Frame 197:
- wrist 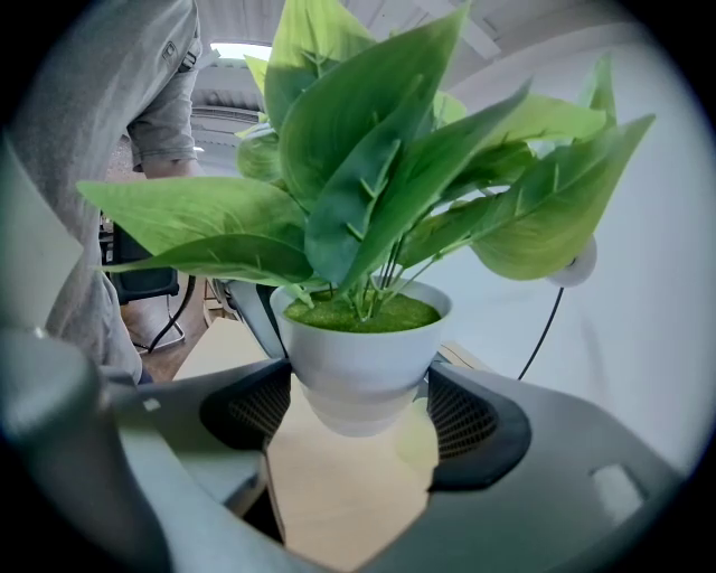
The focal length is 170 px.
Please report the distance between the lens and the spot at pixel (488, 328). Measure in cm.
Somewhere near 62.8 cm.
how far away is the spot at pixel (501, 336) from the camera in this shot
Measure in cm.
I'd estimate 56.3 cm.
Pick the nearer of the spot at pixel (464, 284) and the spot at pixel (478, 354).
Going with the spot at pixel (478, 354).
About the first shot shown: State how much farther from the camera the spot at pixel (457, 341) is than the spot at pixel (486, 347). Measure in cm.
The gap is 14.3 cm.
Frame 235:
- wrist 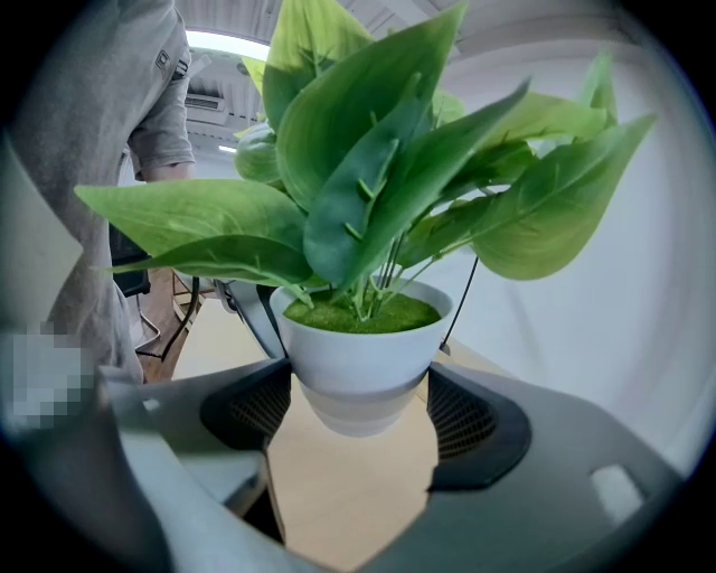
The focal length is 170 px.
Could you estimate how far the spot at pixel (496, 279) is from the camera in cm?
About 60.6 cm.
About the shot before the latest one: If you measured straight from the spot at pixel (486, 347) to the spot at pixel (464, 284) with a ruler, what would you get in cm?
About 32.3 cm apart.
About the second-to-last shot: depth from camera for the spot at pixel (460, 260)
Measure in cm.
Close to 83.4 cm.
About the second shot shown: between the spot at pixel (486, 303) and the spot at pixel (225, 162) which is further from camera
It would be the spot at pixel (225, 162).
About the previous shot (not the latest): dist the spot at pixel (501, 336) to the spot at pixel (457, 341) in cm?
My estimate is 23.1 cm.
